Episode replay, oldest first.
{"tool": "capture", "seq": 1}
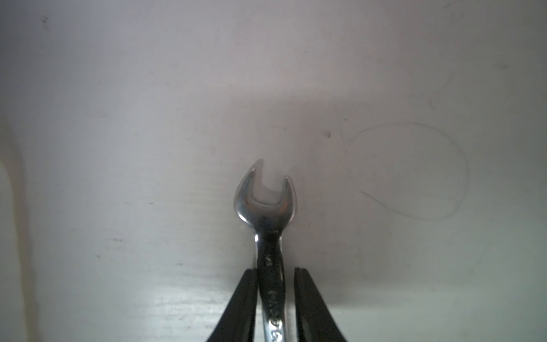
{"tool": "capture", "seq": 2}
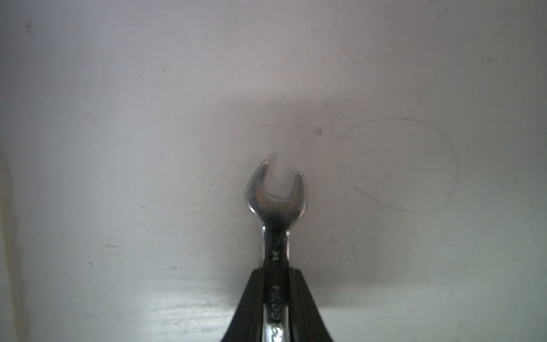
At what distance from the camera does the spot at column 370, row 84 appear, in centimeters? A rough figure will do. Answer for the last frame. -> 9 centimeters.
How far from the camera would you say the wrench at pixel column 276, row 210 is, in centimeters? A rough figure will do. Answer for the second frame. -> 9 centimeters.
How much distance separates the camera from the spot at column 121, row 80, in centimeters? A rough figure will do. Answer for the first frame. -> 9 centimeters.
